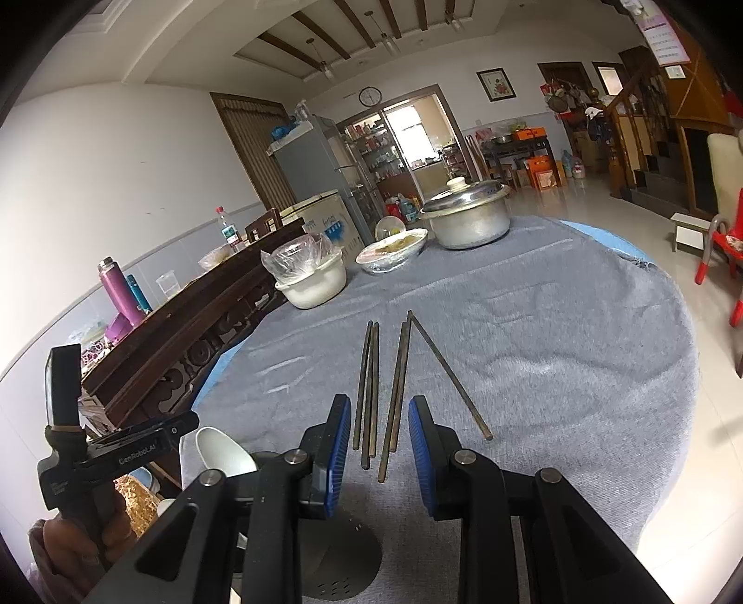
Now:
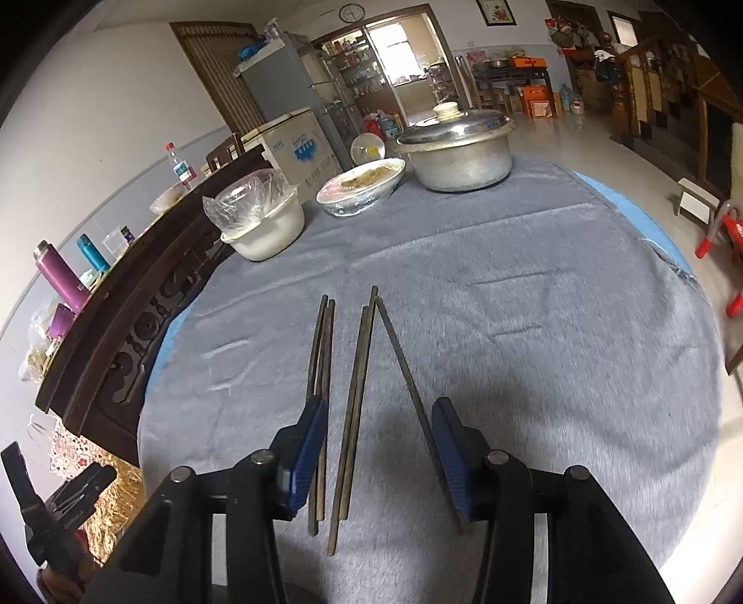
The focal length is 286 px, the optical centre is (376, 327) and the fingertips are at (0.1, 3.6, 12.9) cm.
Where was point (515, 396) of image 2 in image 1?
[517, 353]
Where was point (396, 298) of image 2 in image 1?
[426, 317]
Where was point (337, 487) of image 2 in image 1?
[387, 430]
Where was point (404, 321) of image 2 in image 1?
[434, 328]
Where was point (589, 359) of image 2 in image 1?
[570, 326]
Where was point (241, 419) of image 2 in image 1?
[298, 406]
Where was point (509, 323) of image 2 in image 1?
[509, 316]
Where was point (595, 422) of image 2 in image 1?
[579, 358]
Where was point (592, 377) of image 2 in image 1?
[573, 335]
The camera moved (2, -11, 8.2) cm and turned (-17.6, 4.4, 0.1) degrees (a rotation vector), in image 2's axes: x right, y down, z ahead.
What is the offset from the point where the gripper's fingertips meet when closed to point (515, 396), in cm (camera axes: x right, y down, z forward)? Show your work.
In image 1: (517, 353)
Lens distortion: significant, but it mostly cancels in the depth
With the camera's turn undone = (517, 353) rotated by (17.6, -4.4, -0.1) degrees = (493, 264)
Shift in y = 264 - 396 = -132 px
Pixels from centre = 264 - 327 = -63 px
Depth = (focal length * move down - pixels from centre * move ahead) / shift = (286 * (-11) - (-63) * 8.2) / (-132) = (-3146 - (-516.6)) / (-132) = -2629.4 / (-132) = 19.9 cm
Right of the camera ~ 10.8 cm
Down from the camera ~ 5.3 cm
From the fingertips = (right, down, depth) - fingertips = (10.8, 5.3, 19.9) - (0.1, 3.6, 12.9) = (10.7, 1.7, 7.0) cm
Between the fingers? no
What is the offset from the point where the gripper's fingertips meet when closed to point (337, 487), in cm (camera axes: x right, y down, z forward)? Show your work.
In image 1: (387, 430)
Lens distortion: too large to triangulate
Depth by eye ~ 19.7 cm
Right of the camera ~ -3.1 cm
Down from the camera ~ 12.4 cm
From the fingertips = (right, down, depth) - fingertips = (-3.1, 12.4, 19.7) - (0.1, 3.6, 12.9) = (-3.2, 8.8, 6.8) cm
Between the fingers? no
